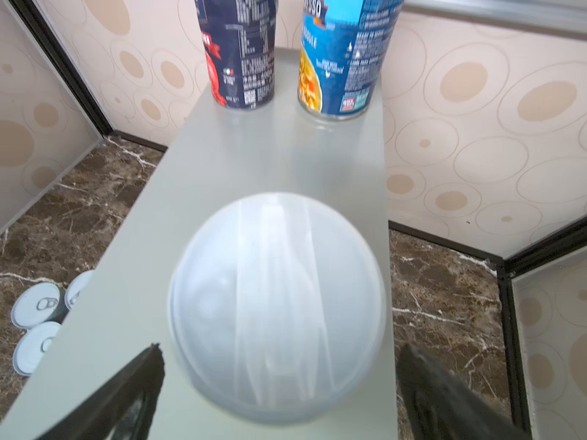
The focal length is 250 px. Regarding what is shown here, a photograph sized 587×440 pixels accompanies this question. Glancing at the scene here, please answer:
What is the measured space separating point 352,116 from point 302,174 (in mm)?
93

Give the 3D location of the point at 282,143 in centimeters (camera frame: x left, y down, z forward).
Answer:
(1.1, -7.1, 24.4)

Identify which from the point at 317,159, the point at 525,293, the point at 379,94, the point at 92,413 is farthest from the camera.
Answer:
the point at 525,293

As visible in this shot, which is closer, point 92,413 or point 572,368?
point 92,413

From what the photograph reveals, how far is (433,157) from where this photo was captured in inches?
19.47

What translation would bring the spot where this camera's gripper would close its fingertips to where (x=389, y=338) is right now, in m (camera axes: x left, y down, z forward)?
(-0.066, 0.021, 0.065)

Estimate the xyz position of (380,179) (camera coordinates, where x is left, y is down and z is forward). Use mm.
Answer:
(-79, -35, 228)

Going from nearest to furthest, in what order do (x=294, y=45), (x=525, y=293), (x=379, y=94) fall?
(x=379, y=94) → (x=294, y=45) → (x=525, y=293)

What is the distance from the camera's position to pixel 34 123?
1.946 feet

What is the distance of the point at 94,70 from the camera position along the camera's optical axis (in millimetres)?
606

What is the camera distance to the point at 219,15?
0.196 meters

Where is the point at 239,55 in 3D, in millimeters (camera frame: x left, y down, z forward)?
(49, -140, 220)

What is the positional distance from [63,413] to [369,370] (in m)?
0.169

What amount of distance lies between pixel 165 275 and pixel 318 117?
0.208 metres

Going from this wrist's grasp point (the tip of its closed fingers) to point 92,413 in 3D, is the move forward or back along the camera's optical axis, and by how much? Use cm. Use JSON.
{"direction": "back", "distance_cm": 3.5}

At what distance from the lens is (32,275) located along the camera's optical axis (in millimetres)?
500

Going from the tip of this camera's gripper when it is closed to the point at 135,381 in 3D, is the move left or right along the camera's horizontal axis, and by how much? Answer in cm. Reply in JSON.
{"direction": "left", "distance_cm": 4.4}

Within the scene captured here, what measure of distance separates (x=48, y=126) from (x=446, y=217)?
41.08 inches

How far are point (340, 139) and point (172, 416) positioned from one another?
0.241 meters

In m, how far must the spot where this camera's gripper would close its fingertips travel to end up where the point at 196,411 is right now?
0.077

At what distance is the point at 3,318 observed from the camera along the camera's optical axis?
0.456 metres

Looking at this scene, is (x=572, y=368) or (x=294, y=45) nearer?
(x=294, y=45)

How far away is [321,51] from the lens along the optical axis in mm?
216

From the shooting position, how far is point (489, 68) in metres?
0.360

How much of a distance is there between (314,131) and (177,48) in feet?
1.405

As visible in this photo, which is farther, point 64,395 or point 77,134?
point 77,134

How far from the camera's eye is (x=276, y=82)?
300 millimetres
